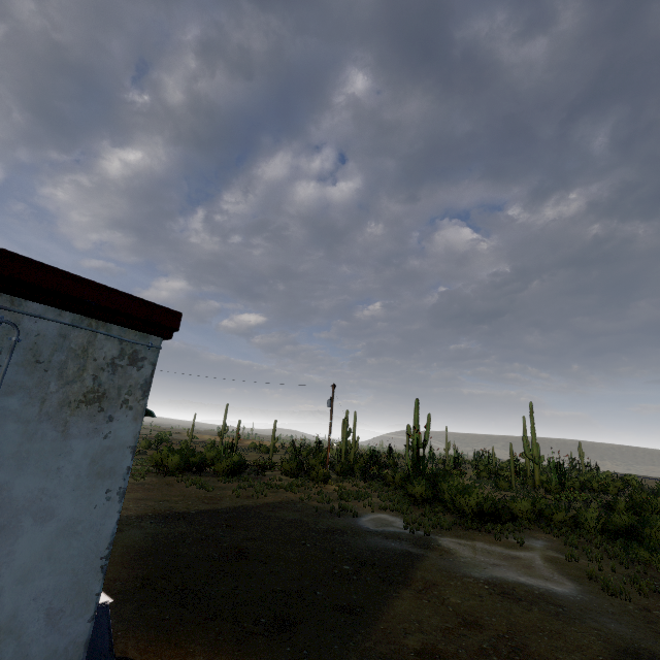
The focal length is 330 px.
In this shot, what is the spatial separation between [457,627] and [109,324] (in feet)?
29.4

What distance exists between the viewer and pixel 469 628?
706cm

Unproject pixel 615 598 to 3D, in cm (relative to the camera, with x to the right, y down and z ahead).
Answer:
(821, 773, 950)

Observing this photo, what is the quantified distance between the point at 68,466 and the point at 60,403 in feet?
1.48

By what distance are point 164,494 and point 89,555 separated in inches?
697

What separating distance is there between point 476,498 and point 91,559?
19412mm

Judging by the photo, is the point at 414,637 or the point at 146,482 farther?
the point at 146,482

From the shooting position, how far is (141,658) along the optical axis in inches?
195

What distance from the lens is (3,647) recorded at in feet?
6.56

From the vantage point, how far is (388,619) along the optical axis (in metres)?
7.12

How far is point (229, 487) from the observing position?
69.2 feet

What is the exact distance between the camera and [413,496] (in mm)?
21750

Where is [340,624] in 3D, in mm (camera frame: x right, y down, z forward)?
(218, 5928, 6645)

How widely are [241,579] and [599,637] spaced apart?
7998 millimetres

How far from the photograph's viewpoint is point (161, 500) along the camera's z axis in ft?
51.2

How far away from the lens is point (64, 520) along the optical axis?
2295 millimetres

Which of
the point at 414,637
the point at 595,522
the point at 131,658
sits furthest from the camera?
the point at 595,522

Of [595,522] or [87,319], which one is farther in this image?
[595,522]

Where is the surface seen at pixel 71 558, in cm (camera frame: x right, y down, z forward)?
(-181, 160, 231)

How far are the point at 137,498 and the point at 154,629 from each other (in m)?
11.7

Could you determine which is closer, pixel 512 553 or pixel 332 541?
pixel 332 541

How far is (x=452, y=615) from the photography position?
762 cm

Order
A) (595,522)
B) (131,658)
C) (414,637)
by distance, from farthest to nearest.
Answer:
(595,522), (414,637), (131,658)
